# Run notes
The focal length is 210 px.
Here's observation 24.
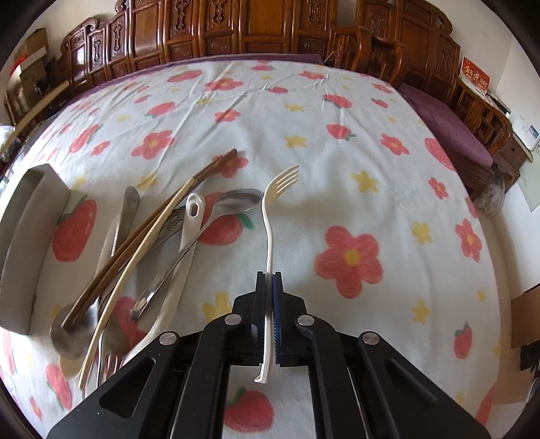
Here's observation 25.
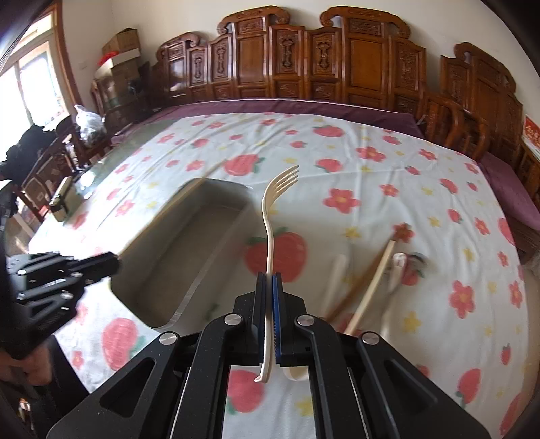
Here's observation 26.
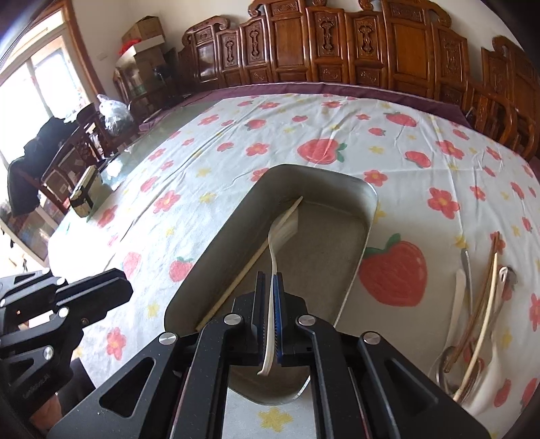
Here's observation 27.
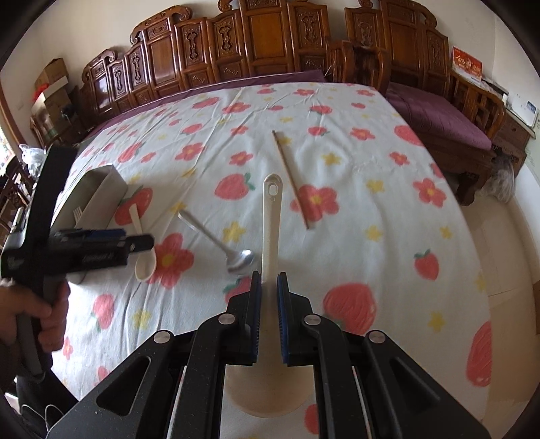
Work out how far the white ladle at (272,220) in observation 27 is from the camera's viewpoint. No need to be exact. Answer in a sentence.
That's 14 cm.
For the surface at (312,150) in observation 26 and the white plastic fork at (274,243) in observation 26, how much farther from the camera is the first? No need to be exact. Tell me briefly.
Estimated 11 cm.
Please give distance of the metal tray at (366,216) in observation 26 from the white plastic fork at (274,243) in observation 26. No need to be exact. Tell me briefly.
Somewhere around 10 cm.
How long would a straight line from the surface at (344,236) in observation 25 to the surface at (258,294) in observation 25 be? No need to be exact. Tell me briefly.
approx 20 cm
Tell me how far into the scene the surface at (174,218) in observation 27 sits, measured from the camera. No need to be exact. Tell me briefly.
About 25 cm from the camera.
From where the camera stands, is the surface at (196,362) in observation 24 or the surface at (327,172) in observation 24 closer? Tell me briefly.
the surface at (196,362) in observation 24
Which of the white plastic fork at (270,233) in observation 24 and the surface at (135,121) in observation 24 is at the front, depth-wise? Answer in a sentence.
The closer one is the white plastic fork at (270,233) in observation 24.
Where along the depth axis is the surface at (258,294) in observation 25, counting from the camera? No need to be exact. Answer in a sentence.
The depth is 10 cm.
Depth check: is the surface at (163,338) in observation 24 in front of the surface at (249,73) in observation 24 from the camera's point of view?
yes
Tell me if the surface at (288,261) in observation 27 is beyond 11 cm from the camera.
yes
